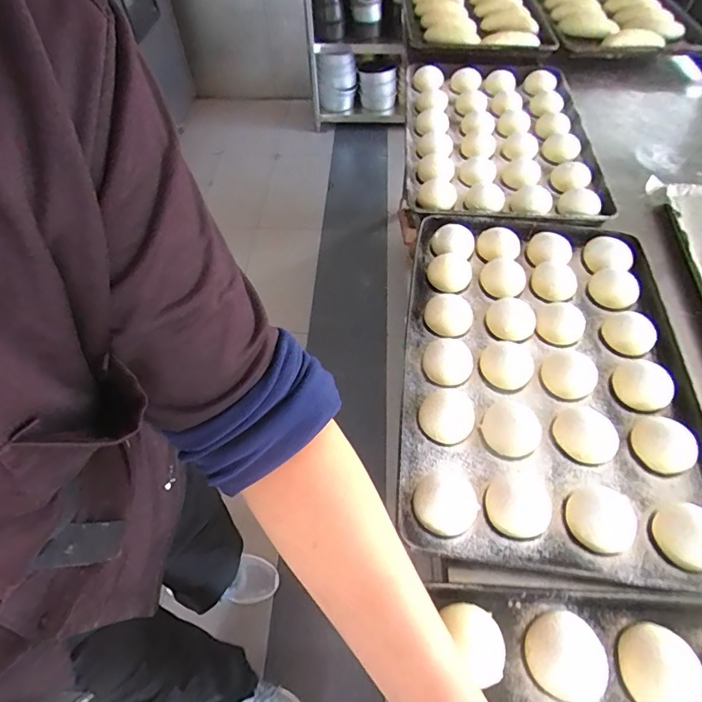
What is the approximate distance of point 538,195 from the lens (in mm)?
883

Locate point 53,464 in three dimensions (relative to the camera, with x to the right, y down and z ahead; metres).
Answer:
(-0.158, 0.060, 0.237)

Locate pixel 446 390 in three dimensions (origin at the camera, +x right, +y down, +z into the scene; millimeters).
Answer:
(135, 57, 630)

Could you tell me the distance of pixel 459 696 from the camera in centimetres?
26.6

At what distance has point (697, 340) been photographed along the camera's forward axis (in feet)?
2.278

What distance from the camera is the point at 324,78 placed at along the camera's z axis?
2294 mm

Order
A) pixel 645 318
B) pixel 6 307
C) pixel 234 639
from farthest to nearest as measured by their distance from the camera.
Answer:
pixel 234 639 > pixel 645 318 > pixel 6 307

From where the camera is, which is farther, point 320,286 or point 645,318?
point 320,286

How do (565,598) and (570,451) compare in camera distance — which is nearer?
(565,598)

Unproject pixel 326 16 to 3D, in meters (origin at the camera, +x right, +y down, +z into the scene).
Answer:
(-0.112, -1.531, 2.041)

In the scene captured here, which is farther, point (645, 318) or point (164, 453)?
point (645, 318)

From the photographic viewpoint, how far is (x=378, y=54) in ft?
7.178

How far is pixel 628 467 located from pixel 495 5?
137.0cm

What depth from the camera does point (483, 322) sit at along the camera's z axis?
28.53 inches

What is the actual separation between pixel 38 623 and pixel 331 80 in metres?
2.524

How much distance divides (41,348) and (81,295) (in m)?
0.031

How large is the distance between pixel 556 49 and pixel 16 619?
1.602 metres

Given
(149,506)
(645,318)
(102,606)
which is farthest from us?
(645,318)

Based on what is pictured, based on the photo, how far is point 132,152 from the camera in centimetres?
20.2

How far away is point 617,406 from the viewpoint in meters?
0.643

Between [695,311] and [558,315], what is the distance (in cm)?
24.3

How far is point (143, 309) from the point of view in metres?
0.226

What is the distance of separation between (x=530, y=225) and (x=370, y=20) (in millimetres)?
1800
